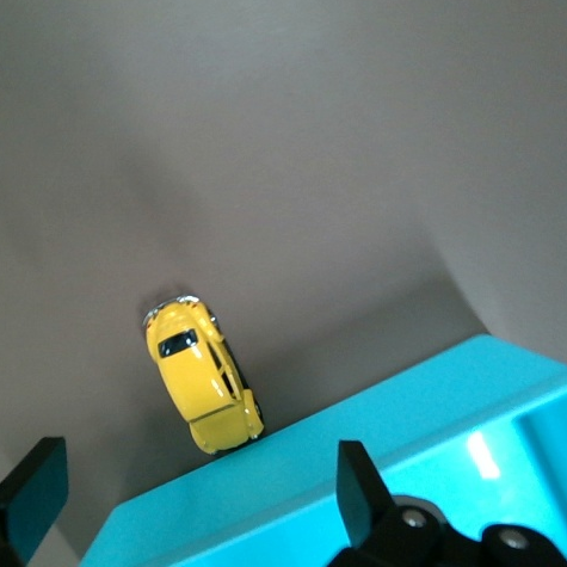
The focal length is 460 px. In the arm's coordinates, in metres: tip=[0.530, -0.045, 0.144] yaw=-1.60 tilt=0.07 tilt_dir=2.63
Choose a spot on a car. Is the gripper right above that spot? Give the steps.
Car: at (199, 381)
Spot straight below the gripper: (225, 332)
Gap right in the image: about -0.014 m
Gap up in the image: about -0.022 m
Image right, in the arm's axes = (cos(yaw), sin(yaw)) = (cos(-1.60), sin(-1.60)) = (-0.029, -1.000)
Image up, in the arm's axes = (-sin(yaw), cos(yaw)) = (1.000, -0.029)
Move = gap right * image right + gap up * image up = -0.014 * (-0.029, -1.000) + (-0.022) * (1.000, -0.029) = (-0.022, 0.015) m
Target = tip + move = (0.530, -0.045) + (-0.022, 0.015) = (0.508, -0.030) m
Length of the move = sqrt((-0.022)^2 + 0.015^2) = 0.027 m
Lined up (within 0.02 m)? 0.027 >= 0.02, so no
